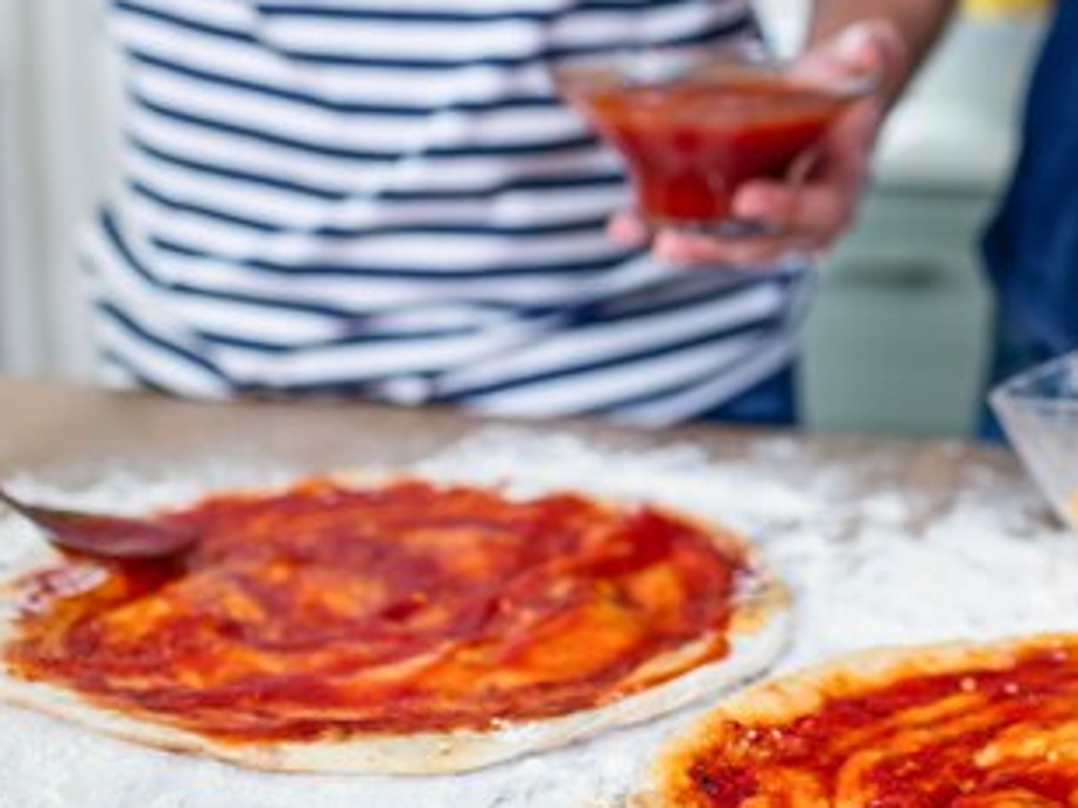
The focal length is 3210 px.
What size is the glass bowl with tomato sauce at (x=708, y=124) along its longest edge? In metres, please. Reply in plain English. Answer: The true length of the glass bowl with tomato sauce at (x=708, y=124), not its pixel size, is 0.117 metres.
Find the depth of the glass bowl with tomato sauce at (x=708, y=124). In metres, please. Reply in plain English. Answer: The picture puts the glass bowl with tomato sauce at (x=708, y=124) at a depth of 1.174 metres.
Please compute the straight-line distance between the glass bowl with tomato sauce at (x=708, y=124) and the pizza dough at (x=386, y=627). In metres, please. Reply in plain English. Answer: The distance separating the glass bowl with tomato sauce at (x=708, y=124) and the pizza dough at (x=386, y=627) is roughly 0.232 metres.
